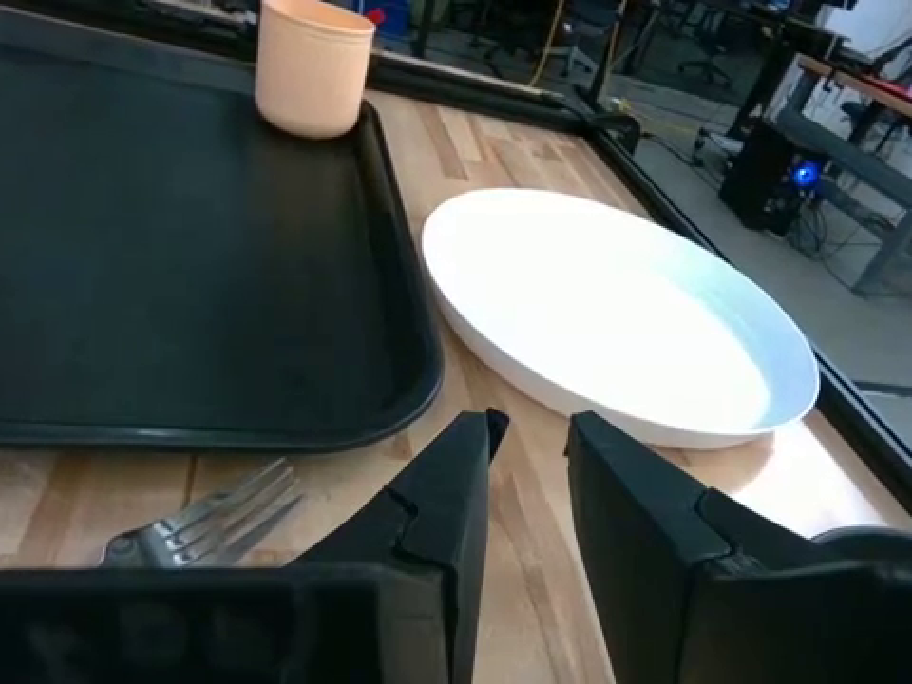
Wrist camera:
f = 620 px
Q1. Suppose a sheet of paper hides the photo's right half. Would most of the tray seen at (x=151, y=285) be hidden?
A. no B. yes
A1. A. no

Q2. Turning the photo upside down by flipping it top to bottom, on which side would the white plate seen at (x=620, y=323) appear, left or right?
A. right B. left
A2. A. right

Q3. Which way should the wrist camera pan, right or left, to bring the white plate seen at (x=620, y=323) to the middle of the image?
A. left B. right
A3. B. right

